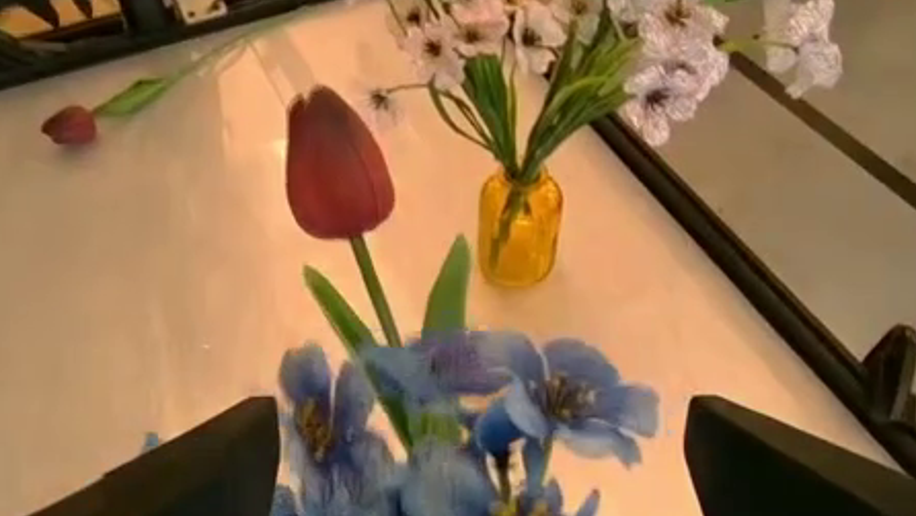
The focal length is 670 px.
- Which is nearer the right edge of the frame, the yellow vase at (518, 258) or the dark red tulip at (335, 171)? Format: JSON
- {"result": "the yellow vase"}
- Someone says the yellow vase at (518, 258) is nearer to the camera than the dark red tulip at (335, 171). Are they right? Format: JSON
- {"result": "no"}
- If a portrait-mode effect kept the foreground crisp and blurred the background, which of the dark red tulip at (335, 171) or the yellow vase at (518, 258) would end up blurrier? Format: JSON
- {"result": "the yellow vase"}
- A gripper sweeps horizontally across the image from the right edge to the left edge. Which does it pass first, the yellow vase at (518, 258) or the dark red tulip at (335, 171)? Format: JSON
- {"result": "the yellow vase"}
